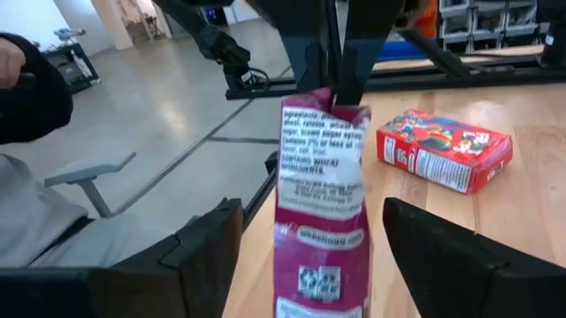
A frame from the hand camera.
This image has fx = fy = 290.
(1) Quick one: depth of point (x=246, y=111)?
Solution: About 288.0 cm from the camera.
(2) what is distance of the red snack box located at (x=443, y=151) to the camera
Solution: That's 30.3 cm.
(3) camera to point (x=532, y=265) distance pls
Solution: 5.8 cm or so.
(4) camera distance: point (x=420, y=70) less than point (x=258, y=170)? Return a boolean.
Solution: true
(5) Is point (x=264, y=199) less than 20 cm away from where the picture was taken? Return a boolean.
Solution: false
(6) I'd like the distance from the camera to point (x=539, y=91).
Solution: Around 42.3 cm.
